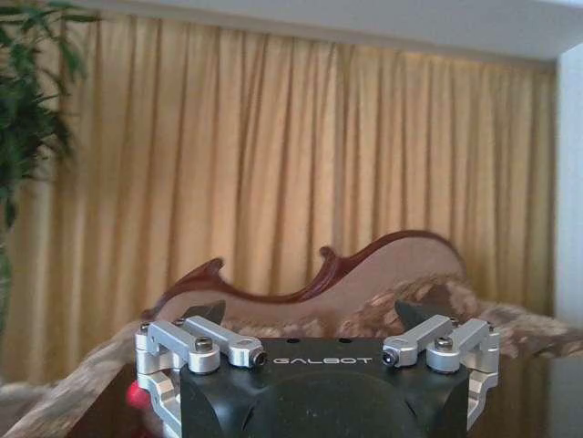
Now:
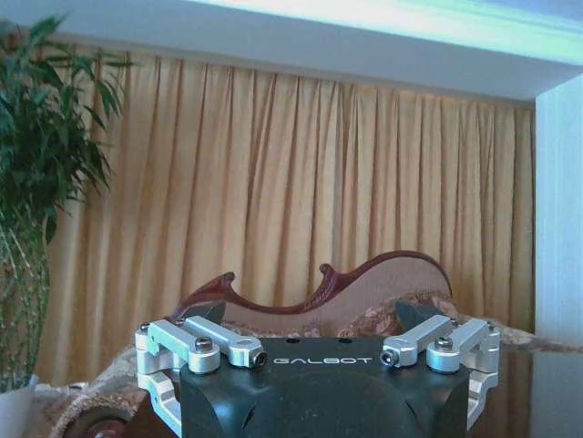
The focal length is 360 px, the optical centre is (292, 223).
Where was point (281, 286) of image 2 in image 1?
[277, 272]
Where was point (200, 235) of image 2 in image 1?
[187, 218]
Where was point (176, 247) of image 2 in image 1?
[160, 231]
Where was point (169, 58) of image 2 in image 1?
[146, 18]
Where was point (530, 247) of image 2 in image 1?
[547, 224]
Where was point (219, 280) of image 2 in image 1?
[207, 266]
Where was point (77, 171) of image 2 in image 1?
[41, 145]
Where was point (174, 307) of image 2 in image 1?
[159, 296]
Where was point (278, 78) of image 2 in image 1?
[269, 39]
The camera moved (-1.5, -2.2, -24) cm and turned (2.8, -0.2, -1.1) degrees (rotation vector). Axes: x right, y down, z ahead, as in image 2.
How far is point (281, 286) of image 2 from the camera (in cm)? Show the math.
Match in image 1: (277, 272)
Lens distortion: small
Without the rotation = (277, 272) rotated by (-2.8, 0.2, 1.1) degrees = (277, 290)
Parallax in x = 277 − 281 = -4 px, too small to triangulate
Depth by eye ≈ 255.7 cm
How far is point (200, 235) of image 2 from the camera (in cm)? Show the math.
Match in image 1: (187, 218)
Lens distortion: small
Without the rotation = (187, 218) rotated by (-2.8, 0.2, 1.1) degrees = (188, 234)
Parallax in x = 188 − 200 = -12 px
Pixels from centre = 188 − 292 = -104 px
Depth = (focal length × move right − pixels from centre × move ahead) ÷ parallax = (360 × (-1.5) − (-104) × (-24)) ÷ (-12) = (-540 − 2496) ÷ (-12) = -3036 ÷ (-12) = 253.0 cm
